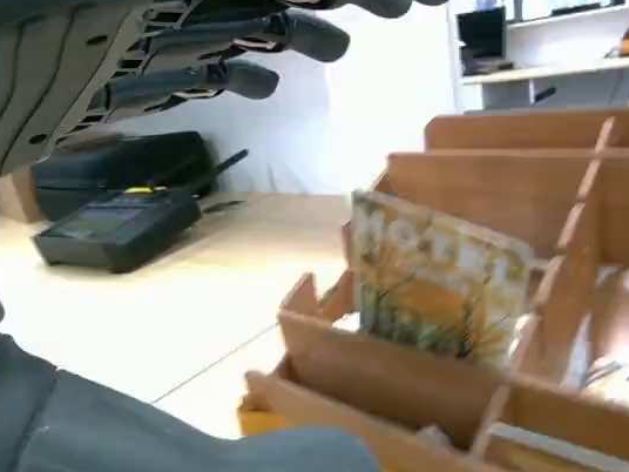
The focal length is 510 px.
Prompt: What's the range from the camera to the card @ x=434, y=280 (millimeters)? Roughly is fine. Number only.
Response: 155

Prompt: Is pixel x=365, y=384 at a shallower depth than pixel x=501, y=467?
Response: nope

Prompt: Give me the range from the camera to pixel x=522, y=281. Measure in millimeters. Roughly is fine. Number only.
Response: 137

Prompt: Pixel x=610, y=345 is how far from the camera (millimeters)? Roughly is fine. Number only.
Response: 196

